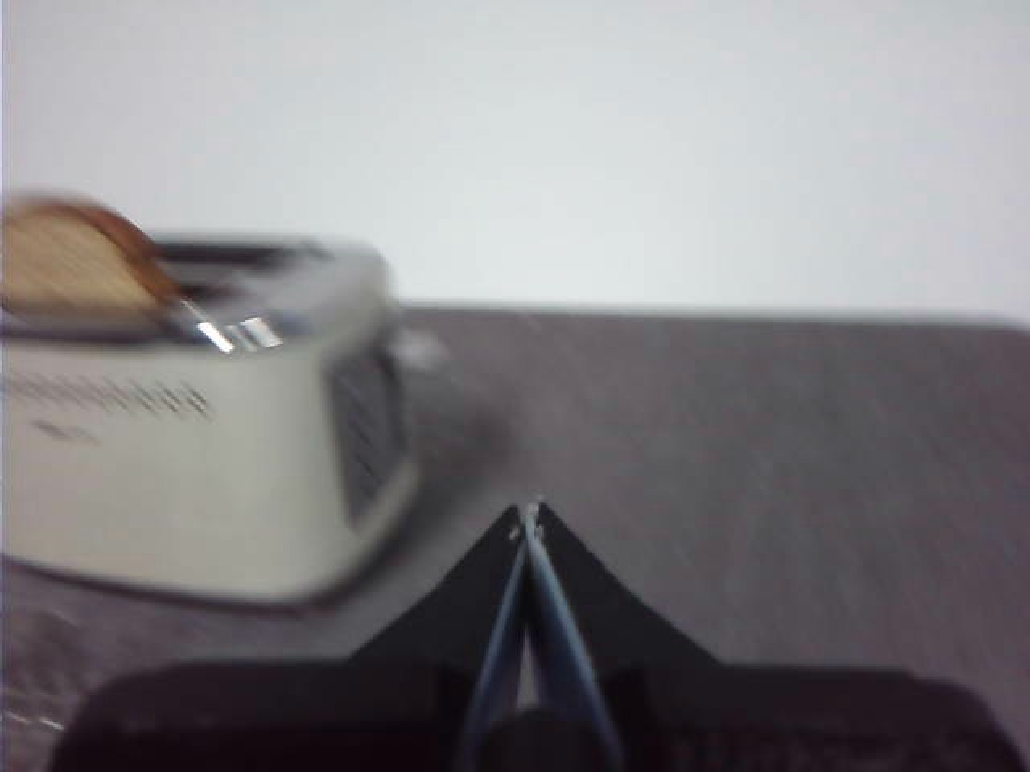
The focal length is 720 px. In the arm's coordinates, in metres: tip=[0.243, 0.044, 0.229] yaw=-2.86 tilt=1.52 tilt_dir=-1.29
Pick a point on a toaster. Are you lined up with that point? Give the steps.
Toaster: at (213, 449)
Spot straight below the gripper: below the picture
Error right in the picture ≈ -0.152 m
Error up in the picture ≈ 0.206 m
Picture right, in the arm's axes = (cos(yaw), sin(yaw)) = (cos(-2.86), sin(-2.86)) = (-0.961, -0.278)
Picture up, in the arm's axes = (-sin(yaw), cos(yaw)) = (0.278, -0.961)
Move = error right · picture right + error up · picture up = -0.152 · (-0.961, -0.278) + 0.206 · (0.278, -0.961) = (0.203, -0.156) m
Target = tip + move = (0.243, 0.044) + (0.203, -0.156) = (0.446, -0.112) m
Length of the move = √(0.203² + (-0.156)²) = 0.256 m
Lined up (within 0.02 m)? 0.256 ≥ 0.02, so no
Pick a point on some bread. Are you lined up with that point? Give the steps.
Bread: at (76, 258)
Spot straight below the gripper: below the picture
Error right in the picture ≈ -0.221 m
Error up in the picture ≈ 0.248 m
Picture right, in the arm's axes = (cos(yaw), sin(yaw)) = (cos(-2.86), sin(-2.86)) = (-0.961, -0.278)
Picture up, in the arm's axes = (-sin(yaw), cos(yaw)) = (0.278, -0.961)
Move = error right · picture right + error up · picture up = -0.221 · (-0.961, -0.278) + 0.248 · (0.278, -0.961) = (0.281, -0.177) m
Target = tip + move = (0.243, 0.044) + (0.281, -0.177) = (0.524, -0.133) m
Length of the move = √(0.281² + (-0.177)²) = 0.332 m
Lined up (within 0.02 m)? 0.332 ≥ 0.02, so no
